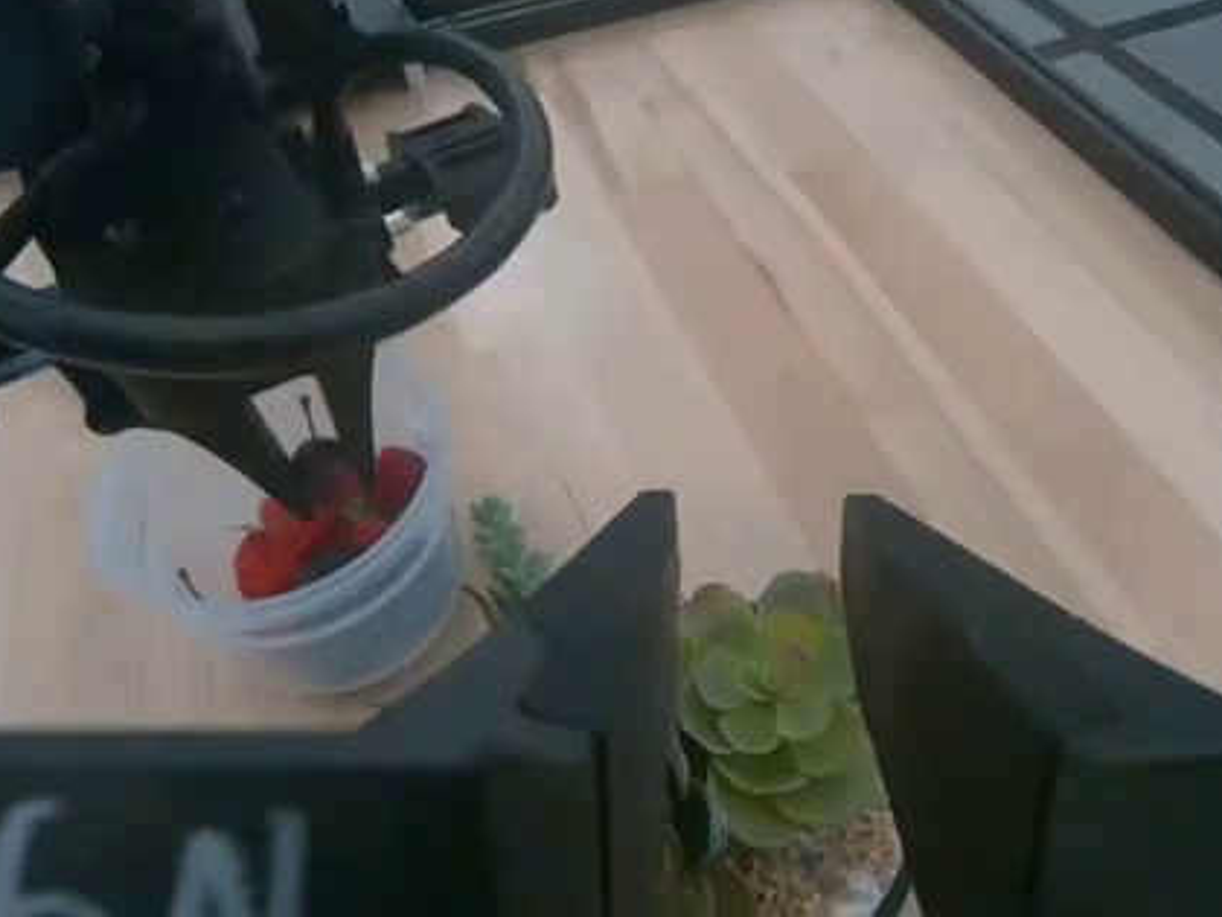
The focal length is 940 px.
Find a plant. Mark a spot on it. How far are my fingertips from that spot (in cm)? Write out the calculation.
Where the fingertips would meet: at (772, 554), depth ≈ 10.9 cm
Plant: at (772, 717), depth ≈ 23.2 cm
Forward = object depth - fingertip depth = 23.2 - 10.9 = 12.3 cm
Right of the fingertips ≈ 1.2 cm
Down from the fingertips ≈ 6.2 cm
Straight-line distance = √(forward² + right² + down²) = √(12.3² + 1.2² + 6.2²) = 13.8 cm
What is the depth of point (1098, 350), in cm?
41.1
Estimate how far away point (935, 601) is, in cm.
7.7
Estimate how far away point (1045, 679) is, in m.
0.06
